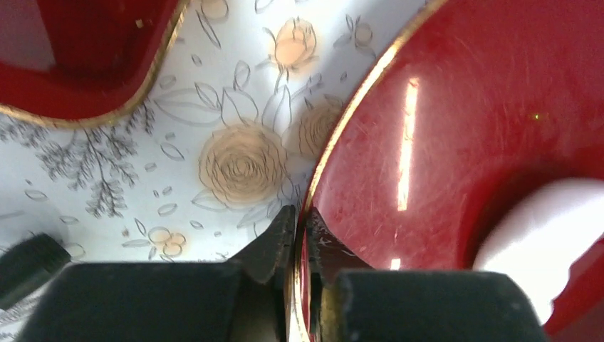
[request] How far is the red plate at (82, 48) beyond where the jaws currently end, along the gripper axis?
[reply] About 2.2 cm.
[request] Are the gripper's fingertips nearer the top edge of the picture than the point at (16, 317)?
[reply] Yes.
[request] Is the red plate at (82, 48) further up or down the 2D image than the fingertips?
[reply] Up.
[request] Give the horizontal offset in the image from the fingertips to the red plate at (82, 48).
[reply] Left 7.6 cm.
